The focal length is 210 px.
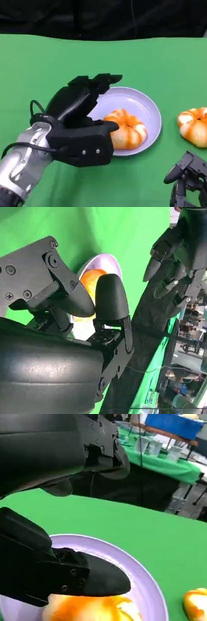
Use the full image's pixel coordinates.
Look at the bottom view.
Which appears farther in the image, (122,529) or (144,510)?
(144,510)

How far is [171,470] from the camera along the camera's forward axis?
869 mm

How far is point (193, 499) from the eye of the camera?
2.90 metres

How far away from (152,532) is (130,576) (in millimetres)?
177

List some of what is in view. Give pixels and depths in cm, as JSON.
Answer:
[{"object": "plate", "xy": [152, 590], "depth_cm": 27.5}]

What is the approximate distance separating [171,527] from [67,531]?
0.874 feet

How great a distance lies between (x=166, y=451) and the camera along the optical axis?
3.250 feet

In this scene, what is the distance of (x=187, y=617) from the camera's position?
0.893 ft

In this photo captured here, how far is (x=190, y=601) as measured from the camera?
10.73 inches

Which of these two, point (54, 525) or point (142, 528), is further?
point (142, 528)

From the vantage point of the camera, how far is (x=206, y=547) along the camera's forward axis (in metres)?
0.47

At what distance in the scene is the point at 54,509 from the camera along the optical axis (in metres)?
0.42

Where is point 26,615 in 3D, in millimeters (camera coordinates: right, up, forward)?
(-77, -100, 199)

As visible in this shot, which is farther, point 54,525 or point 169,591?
point 54,525

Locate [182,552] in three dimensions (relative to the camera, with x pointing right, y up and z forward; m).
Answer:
(0.156, -0.070, 0.417)

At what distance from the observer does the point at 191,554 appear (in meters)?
0.42

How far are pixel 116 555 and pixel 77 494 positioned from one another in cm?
61.7

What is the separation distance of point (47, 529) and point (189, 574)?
256 mm
